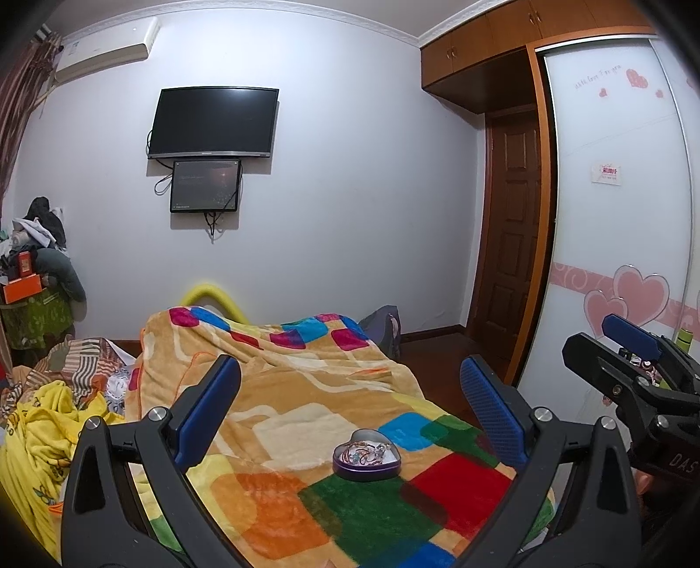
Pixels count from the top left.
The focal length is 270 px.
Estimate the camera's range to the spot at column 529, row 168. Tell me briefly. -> Roughly 154.9 centimetres from the viewpoint.
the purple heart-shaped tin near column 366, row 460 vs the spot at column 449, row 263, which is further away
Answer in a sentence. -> It would be the spot at column 449, row 263.
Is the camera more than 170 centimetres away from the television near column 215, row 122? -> No.
